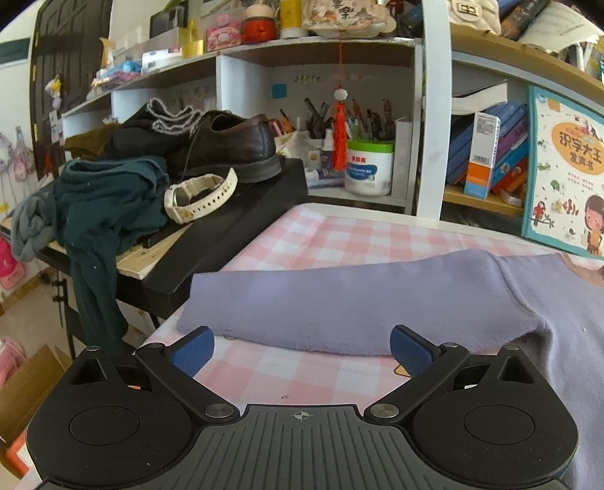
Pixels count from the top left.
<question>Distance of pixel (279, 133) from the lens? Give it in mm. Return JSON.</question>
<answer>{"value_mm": 607}</answer>
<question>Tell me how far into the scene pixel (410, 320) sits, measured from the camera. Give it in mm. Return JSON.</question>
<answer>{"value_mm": 207}</answer>
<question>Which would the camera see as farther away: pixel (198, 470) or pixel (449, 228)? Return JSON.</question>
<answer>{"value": "pixel (449, 228)"}</answer>
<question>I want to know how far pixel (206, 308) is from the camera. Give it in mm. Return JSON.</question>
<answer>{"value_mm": 214}</answer>
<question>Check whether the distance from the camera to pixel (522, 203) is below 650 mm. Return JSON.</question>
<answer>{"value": true}</answer>
